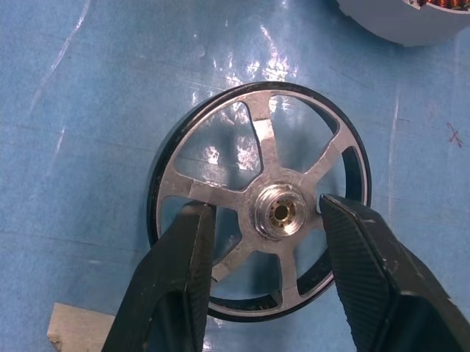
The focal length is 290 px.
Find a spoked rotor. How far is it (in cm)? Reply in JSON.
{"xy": [261, 213], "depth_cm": 9.9}
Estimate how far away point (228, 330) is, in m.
0.118
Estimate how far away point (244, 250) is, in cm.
10.4
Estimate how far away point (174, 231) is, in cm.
7.9
